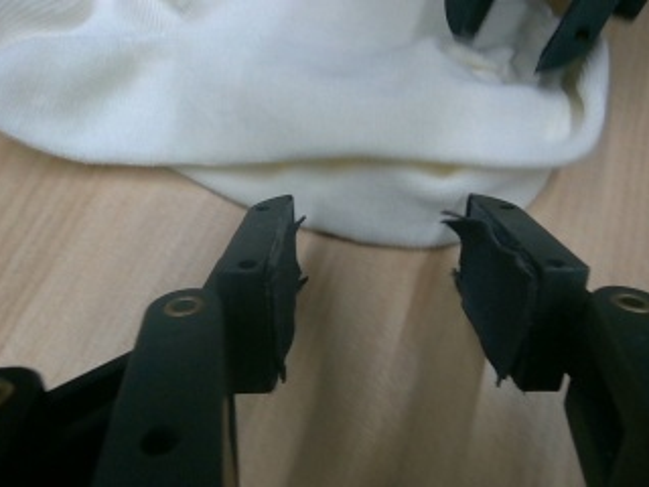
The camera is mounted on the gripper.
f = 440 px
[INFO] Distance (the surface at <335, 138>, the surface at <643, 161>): 87 mm
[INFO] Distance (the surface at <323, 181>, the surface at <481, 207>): 41 mm
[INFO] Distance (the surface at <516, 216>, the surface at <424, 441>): 52 mm
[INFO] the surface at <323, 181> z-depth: 111 mm
